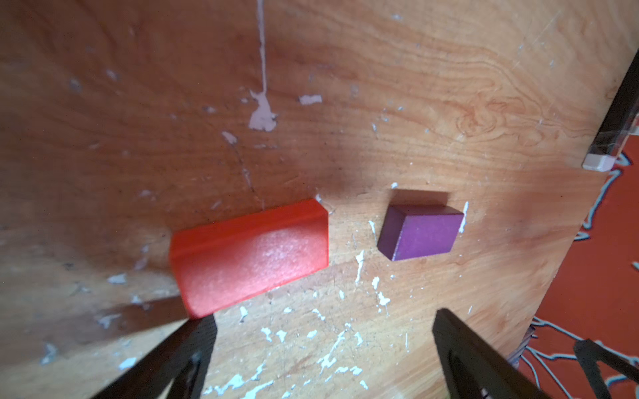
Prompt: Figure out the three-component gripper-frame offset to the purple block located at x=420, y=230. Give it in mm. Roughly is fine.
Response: Go 58 millimetres to the right, 10 millimetres up and 47 millimetres forward.

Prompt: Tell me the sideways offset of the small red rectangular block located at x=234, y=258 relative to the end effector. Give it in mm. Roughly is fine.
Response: Just about 33 millimetres to the left.

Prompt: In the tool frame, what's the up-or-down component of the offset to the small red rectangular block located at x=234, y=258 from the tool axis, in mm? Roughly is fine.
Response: I'd say 30 millimetres up.

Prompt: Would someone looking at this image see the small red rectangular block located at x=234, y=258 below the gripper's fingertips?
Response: No.

